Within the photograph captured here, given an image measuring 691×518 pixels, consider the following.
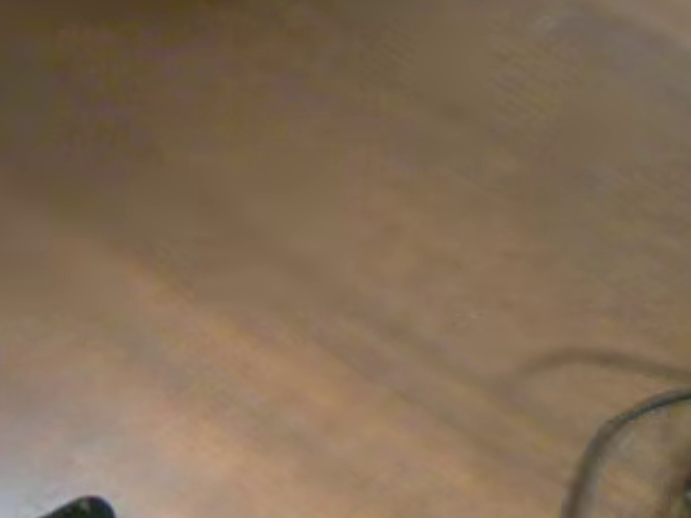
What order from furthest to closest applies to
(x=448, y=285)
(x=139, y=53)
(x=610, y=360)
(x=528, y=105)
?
(x=139, y=53)
(x=528, y=105)
(x=448, y=285)
(x=610, y=360)

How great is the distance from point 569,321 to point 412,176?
0.119 meters

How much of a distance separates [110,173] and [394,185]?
6.14 inches

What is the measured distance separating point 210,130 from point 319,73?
7.0 cm

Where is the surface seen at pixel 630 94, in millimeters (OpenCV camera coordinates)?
(167, -98, 414)

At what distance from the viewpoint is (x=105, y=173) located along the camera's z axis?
43.9cm

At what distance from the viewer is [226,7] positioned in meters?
0.466

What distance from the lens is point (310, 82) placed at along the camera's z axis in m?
0.442

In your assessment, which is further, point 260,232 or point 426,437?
point 260,232

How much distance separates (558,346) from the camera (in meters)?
0.372

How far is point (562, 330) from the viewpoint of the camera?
0.374 meters

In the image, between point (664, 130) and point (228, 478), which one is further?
point (664, 130)

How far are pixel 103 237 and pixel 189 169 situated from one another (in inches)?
2.28

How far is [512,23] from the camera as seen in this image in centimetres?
44.0

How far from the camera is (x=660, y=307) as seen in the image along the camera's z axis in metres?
0.371

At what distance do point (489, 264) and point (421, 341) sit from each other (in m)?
0.056

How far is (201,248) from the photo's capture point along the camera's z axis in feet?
1.367

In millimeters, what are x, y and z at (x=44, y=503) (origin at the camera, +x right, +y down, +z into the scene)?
(-142, 118, 384)

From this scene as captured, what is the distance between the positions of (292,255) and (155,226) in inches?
2.98

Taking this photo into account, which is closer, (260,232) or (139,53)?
(260,232)

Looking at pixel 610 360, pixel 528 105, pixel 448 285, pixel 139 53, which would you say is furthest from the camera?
pixel 139 53

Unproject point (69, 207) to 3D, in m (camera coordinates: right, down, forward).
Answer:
(-0.145, -0.027, 0.435)

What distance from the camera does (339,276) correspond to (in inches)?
15.79
